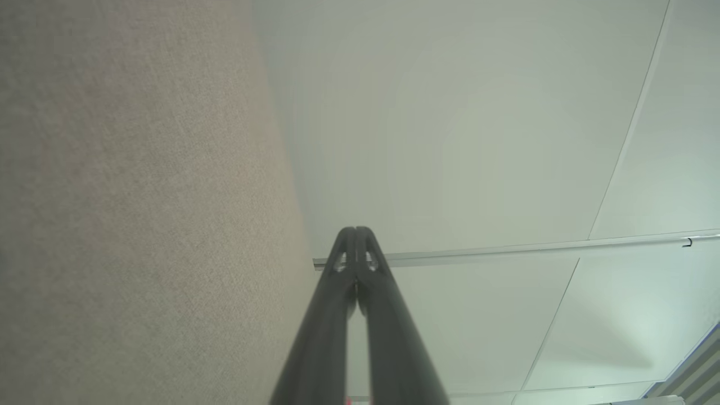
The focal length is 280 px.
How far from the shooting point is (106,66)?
14.8cm

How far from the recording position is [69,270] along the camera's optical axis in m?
0.128

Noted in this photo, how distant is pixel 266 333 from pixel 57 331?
0.217 m

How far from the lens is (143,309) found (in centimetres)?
16.6

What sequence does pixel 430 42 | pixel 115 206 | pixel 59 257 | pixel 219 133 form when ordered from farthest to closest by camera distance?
pixel 430 42 → pixel 219 133 → pixel 115 206 → pixel 59 257

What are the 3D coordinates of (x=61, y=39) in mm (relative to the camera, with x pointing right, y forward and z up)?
(-143, 125, 75)

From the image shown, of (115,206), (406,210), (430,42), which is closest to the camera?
(115,206)

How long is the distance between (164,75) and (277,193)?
208mm

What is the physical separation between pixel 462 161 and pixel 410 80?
0.717 feet

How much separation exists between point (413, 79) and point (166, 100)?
0.477m

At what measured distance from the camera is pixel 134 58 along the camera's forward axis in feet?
0.544

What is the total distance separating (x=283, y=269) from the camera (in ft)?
1.240

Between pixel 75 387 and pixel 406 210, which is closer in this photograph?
pixel 75 387

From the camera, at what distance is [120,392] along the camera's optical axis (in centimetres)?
15.0

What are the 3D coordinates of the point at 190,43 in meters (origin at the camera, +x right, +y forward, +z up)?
(-0.134, 0.219, 0.122)

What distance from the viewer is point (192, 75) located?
218 millimetres

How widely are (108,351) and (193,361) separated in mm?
71

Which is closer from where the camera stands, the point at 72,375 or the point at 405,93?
the point at 72,375

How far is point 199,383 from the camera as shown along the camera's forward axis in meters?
0.207

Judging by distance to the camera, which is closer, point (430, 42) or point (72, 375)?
point (72, 375)

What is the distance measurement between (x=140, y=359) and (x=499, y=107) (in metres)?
0.661

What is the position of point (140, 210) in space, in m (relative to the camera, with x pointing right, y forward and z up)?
(-0.132, 0.167, -0.009)

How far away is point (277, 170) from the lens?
0.392 metres
